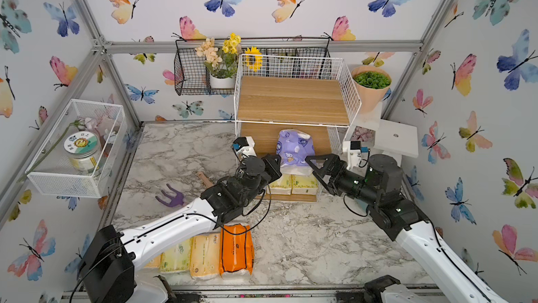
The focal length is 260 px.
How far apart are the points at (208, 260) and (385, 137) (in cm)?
76.6
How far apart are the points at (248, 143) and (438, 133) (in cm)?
70.4
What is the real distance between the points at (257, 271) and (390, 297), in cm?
37.3
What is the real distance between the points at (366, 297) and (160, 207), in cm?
72.0
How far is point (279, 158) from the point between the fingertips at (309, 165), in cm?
8.8
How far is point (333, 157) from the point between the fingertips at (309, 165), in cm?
10.0
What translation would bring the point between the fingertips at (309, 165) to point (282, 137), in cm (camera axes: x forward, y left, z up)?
6.2, 6.8, 8.3
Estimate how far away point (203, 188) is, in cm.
100.9
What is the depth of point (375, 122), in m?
0.92
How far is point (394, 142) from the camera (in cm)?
95.0
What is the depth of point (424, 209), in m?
0.99
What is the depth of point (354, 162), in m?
0.67
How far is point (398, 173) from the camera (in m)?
0.53
